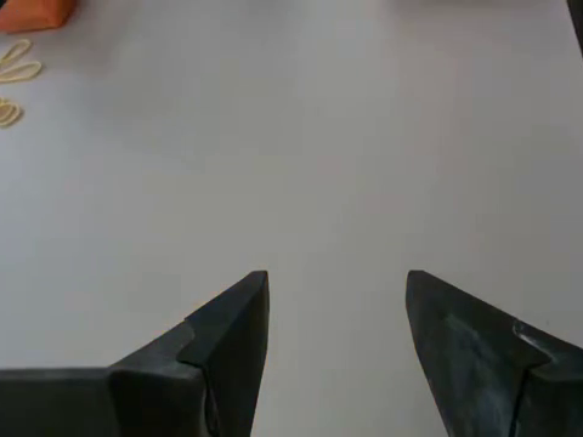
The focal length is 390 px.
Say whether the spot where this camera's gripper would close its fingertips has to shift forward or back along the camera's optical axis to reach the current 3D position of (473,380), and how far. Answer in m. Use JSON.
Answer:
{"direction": "back", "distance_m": 0.038}

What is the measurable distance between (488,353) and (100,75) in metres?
0.500

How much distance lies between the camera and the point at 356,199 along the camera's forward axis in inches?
11.97

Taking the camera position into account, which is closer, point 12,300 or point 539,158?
point 539,158

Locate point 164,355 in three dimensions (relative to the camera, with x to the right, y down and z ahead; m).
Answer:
(-0.020, 0.022, 0.062)

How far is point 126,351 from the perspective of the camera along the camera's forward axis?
277mm

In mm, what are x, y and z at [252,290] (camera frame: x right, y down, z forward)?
(-9, 17, 92)

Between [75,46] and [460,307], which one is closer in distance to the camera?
[460,307]

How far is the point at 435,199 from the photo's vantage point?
29.0 centimetres

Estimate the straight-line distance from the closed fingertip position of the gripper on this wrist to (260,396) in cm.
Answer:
16.6

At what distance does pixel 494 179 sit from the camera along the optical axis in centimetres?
28.9

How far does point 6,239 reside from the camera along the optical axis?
0.352 m

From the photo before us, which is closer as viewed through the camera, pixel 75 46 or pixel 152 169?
pixel 152 169

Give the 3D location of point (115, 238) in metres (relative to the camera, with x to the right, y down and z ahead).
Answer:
(-0.146, 0.017, 0.330)

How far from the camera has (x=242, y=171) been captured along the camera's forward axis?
34.1 cm

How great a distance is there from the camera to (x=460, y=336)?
0.075m

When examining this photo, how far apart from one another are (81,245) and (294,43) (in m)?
0.287

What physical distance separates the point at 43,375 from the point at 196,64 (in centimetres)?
44.1

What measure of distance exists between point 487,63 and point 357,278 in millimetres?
236

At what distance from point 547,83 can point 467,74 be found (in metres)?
0.065

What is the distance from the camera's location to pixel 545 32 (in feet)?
1.165

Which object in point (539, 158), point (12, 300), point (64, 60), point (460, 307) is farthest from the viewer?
point (64, 60)

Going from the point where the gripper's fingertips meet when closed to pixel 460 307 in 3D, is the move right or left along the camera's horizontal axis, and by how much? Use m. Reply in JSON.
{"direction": "right", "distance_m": 0.022}

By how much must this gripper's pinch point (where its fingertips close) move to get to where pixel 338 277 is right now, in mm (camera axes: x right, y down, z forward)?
(20, 21, 166)

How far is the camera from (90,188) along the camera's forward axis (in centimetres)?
36.5

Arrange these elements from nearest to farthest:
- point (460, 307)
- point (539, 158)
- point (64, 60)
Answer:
point (460, 307) < point (539, 158) < point (64, 60)

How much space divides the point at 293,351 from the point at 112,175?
9.38 inches
